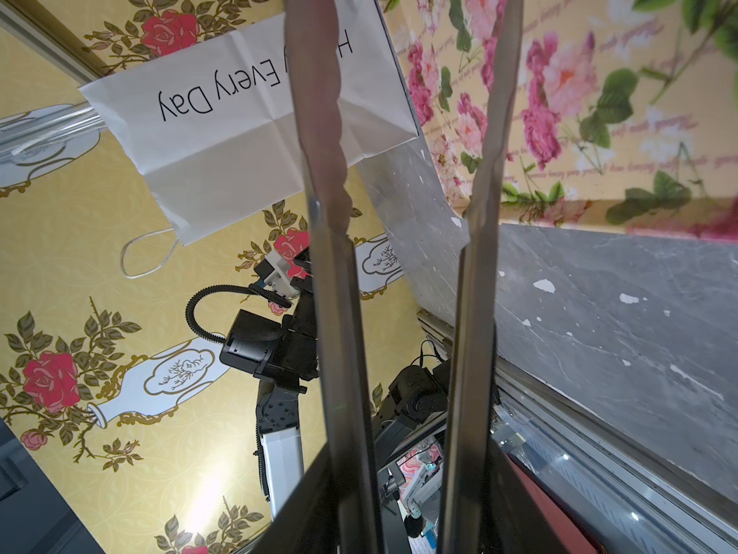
The surface at (721, 131) lies at roughly 10.1 cm from the camera.
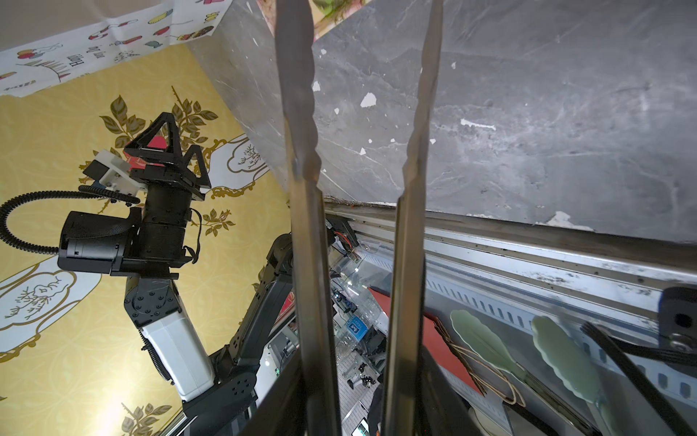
The surface at (470, 37) lies at roughly 14.9 cm from the camera.
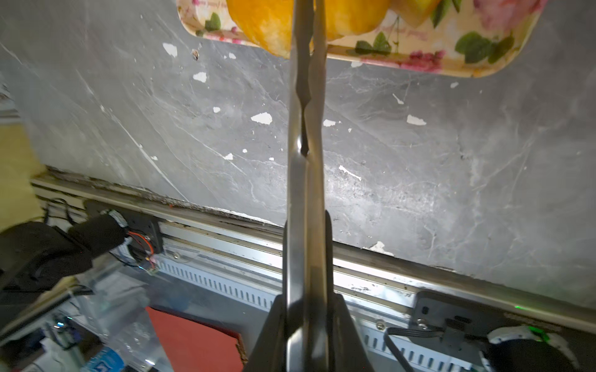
The surface at (64, 121) lies at roughly 37.1 cm from the camera.
